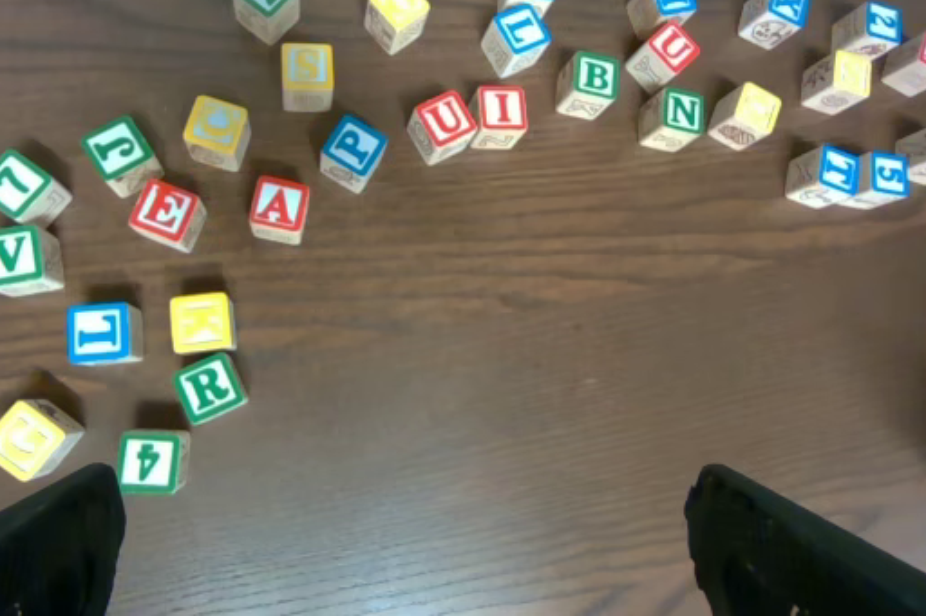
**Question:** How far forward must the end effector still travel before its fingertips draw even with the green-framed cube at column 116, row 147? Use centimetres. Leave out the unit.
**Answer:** 25.6

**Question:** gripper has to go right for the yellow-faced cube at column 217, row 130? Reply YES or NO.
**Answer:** NO

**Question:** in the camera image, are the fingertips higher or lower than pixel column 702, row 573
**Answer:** higher

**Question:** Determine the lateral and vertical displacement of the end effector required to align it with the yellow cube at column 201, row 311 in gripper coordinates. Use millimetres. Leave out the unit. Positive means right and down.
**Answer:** -107, 77

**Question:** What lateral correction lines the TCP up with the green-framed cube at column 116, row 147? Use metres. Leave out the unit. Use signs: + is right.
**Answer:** -0.158

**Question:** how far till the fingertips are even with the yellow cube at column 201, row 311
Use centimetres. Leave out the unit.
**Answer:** 21.0

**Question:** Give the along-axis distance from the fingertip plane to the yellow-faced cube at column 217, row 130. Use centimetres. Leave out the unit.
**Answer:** 27.1

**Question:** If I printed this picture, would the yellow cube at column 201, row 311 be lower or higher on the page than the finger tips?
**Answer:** higher

